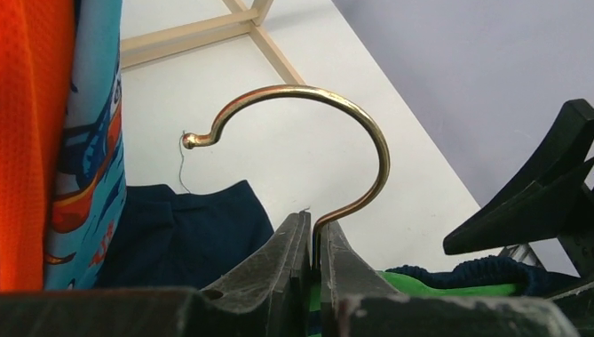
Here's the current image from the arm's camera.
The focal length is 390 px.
Looking at this photo, what's the depth of the surface at (x=504, y=130)?
(A) 26.0 inches (B) 56.8 inches
A
Compute the depth of the surface at (x=265, y=140) in camera coordinates.
(A) 40.1 inches (B) 74.2 inches (C) 137.0 inches (D) 21.7 inches
D
From the camera's point of view, which is nearer: the surface at (x=566, y=155) or the surface at (x=564, y=85)?
(A) the surface at (x=564, y=85) (B) the surface at (x=566, y=155)
B
The surface at (x=360, y=224) vs the surface at (x=420, y=4): is the first one nearer the camera?
(A) No (B) Yes
B
Guess how far the surface at (x=542, y=292) is from the lens.
(A) 7.3 inches (B) 14.2 inches (C) 3.8 inches
A
